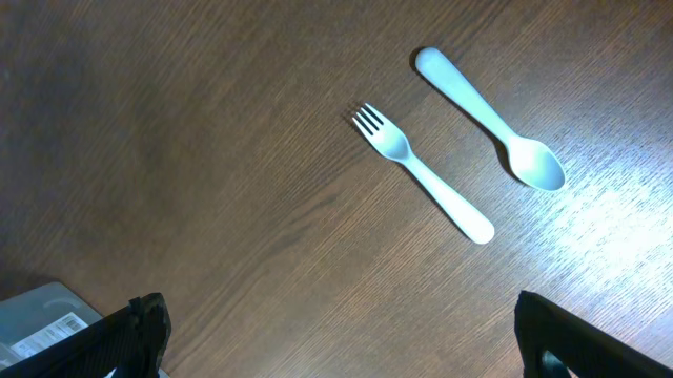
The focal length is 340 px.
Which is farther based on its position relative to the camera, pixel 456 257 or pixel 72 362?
pixel 456 257

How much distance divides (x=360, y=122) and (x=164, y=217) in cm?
20.5

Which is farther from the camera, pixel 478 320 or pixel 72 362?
pixel 478 320

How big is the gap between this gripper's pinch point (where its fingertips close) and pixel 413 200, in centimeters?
22.1

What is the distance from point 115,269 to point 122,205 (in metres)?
0.067

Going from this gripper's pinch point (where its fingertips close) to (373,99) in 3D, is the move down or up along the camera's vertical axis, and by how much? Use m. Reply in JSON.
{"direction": "up", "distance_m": 0.111}

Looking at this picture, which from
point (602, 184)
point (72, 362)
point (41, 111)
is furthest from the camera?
point (41, 111)

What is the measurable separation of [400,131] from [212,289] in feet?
0.761

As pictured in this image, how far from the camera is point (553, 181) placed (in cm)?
28.1

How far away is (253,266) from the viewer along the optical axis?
0.325 metres

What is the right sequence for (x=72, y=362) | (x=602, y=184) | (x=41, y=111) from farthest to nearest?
(x=41, y=111), (x=602, y=184), (x=72, y=362)

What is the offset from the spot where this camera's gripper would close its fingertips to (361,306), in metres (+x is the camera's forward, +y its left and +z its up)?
(0.228, -0.026, -0.077)

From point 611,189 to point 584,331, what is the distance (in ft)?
0.941

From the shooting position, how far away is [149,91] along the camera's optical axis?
307 millimetres

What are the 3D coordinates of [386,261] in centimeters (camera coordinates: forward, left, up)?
(31.4, -4.9, -6.8)

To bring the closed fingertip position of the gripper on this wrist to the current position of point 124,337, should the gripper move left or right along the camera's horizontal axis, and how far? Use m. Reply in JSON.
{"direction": "left", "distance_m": 0.047}

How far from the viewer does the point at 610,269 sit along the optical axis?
11.78 inches

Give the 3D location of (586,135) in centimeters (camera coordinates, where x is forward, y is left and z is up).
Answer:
(28.3, -21.2, 4.4)

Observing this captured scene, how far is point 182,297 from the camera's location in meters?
0.337

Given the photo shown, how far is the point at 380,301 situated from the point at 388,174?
121 mm

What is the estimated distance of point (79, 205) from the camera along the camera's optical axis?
330mm

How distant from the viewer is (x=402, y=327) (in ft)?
1.060

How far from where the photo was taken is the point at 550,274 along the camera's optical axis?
0.304 metres

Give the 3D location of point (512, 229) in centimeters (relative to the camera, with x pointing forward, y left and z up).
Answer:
(30.0, -15.9, -3.7)

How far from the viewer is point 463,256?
308 mm

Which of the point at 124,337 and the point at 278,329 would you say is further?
the point at 278,329

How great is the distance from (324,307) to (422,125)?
0.626 feet
